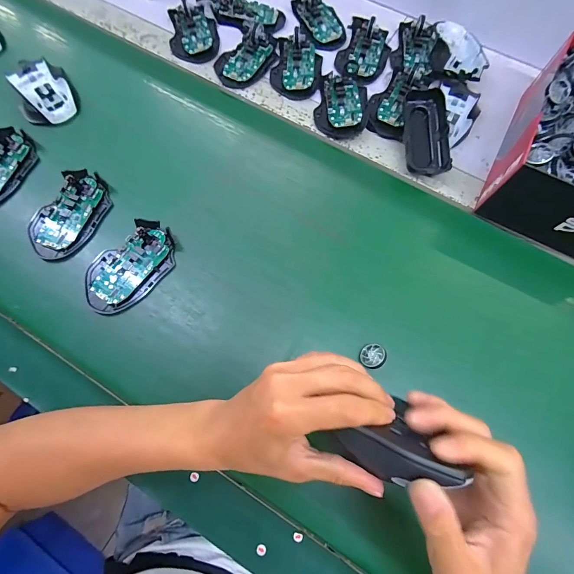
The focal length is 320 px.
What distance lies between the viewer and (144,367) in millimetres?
337

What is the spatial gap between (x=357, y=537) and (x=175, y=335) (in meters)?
0.266

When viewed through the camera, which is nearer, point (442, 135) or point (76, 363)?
point (76, 363)

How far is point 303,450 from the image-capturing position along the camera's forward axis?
220 mm

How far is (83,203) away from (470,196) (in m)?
0.487

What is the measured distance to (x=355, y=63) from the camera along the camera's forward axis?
0.472 meters

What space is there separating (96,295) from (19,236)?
13.3 centimetres

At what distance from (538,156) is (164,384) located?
18.22 inches

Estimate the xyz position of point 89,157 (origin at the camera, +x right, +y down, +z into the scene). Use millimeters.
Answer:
(-253, -166, 406)

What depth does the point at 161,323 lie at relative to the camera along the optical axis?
0.348 meters

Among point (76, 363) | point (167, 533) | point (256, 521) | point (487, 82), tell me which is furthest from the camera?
point (487, 82)

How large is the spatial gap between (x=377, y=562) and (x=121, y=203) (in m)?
0.474

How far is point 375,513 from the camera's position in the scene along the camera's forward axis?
306 millimetres

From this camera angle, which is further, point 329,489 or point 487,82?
point 487,82

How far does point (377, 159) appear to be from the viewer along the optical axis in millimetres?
427

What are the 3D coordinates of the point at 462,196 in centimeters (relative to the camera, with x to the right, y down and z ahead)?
(22.8, -11.8, 41.1)

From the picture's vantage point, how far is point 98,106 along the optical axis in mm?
445

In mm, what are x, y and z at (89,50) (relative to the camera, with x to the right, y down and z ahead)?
(-294, -353, 472)

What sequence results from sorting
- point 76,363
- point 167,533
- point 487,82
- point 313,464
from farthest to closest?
point 487,82
point 167,533
point 76,363
point 313,464

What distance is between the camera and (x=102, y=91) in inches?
17.76

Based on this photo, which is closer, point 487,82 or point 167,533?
point 167,533

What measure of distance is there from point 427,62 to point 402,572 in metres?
0.641

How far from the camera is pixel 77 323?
34.6 cm
